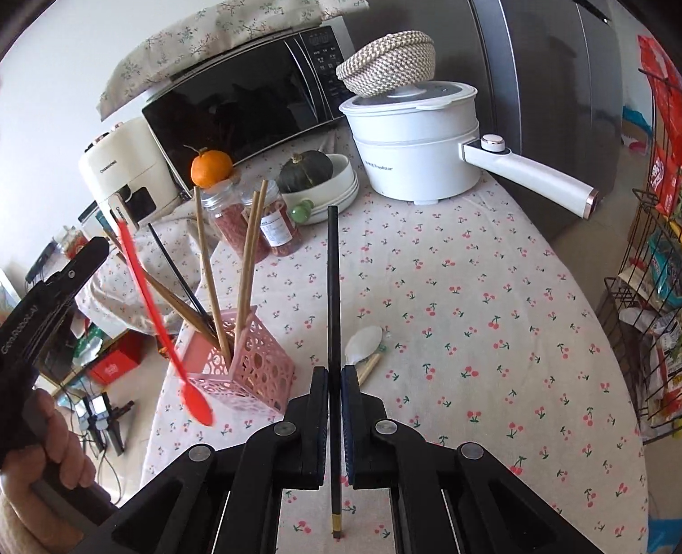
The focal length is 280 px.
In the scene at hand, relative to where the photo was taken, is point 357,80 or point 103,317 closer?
point 357,80

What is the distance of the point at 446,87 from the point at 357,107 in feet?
0.558

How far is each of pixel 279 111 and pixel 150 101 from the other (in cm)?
28.7

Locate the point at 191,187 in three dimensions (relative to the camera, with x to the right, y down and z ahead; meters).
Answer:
(-0.332, -0.208, 0.533)

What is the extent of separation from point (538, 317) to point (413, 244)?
0.652ft

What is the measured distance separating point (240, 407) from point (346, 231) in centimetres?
30.8

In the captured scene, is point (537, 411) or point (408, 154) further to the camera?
point (408, 154)

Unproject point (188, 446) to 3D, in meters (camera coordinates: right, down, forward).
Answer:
(-0.187, 0.202, 0.252)

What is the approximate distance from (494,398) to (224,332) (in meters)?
0.254

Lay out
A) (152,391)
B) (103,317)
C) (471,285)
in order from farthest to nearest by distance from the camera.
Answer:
(152,391)
(103,317)
(471,285)

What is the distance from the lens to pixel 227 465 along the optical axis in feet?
0.195

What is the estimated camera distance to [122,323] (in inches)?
24.30

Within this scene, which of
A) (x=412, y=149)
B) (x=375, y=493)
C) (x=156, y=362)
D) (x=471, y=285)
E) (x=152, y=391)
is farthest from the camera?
(x=156, y=362)

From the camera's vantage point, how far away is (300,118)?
547 millimetres

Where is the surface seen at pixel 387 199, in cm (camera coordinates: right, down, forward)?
(8.3, -14.1, 48.2)

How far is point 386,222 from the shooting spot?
0.435 metres

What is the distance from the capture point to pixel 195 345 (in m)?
0.241

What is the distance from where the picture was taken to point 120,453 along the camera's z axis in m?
0.558

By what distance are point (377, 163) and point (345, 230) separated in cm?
12.3

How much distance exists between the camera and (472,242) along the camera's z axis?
0.352m

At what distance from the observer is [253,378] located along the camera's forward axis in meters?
0.223

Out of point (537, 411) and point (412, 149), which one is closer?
point (537, 411)

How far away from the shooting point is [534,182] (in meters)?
0.269
